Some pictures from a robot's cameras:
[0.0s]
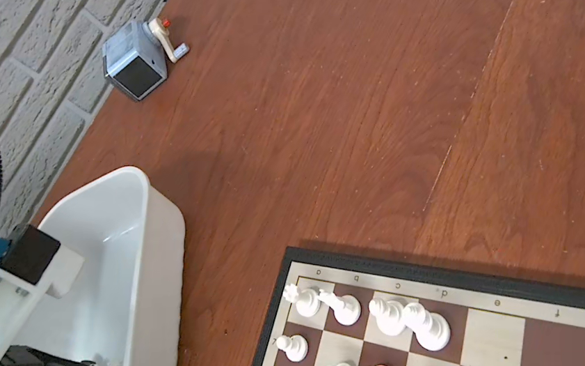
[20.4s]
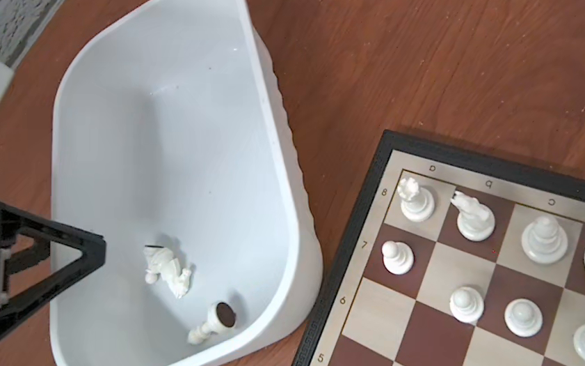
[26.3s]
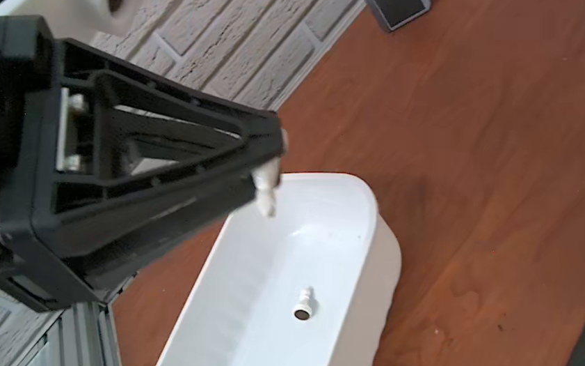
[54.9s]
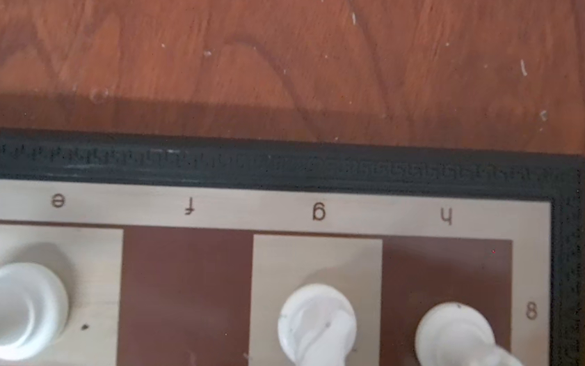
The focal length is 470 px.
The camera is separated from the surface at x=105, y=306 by 11.4 cm.
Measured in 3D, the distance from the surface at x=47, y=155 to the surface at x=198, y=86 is 4.1 cm.
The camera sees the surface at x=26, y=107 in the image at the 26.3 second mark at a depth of 14.5 cm.
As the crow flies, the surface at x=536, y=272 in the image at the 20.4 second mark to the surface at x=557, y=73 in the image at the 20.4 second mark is 11.6 cm.
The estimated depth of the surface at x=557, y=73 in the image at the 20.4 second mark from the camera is 26.8 cm.
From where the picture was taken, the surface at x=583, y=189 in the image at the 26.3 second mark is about 30.5 cm away.
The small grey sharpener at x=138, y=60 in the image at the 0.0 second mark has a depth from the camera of 58.4 cm.
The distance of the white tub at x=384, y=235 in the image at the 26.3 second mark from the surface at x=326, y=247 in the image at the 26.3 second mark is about 10.3 cm.
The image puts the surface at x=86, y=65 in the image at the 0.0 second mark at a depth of 74.2 cm.
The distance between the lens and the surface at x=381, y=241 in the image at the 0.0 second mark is 34.9 cm.
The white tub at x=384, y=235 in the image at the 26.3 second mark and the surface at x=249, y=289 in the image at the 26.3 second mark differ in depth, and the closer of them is the white tub at x=384, y=235 in the image at the 26.3 second mark.
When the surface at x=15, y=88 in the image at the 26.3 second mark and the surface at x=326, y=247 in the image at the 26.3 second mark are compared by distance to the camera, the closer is the surface at x=15, y=88 in the image at the 26.3 second mark.
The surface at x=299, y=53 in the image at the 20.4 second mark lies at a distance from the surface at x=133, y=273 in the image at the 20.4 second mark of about 19.5 cm.
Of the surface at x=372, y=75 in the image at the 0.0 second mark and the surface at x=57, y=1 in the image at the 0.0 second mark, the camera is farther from the surface at x=57, y=1 in the image at the 0.0 second mark.
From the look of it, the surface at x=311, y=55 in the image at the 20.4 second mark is 35.4 cm from the camera.
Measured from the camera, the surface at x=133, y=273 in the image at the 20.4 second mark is 34.5 cm away.
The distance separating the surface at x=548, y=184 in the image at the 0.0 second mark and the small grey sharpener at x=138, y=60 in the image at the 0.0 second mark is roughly 47.7 cm.
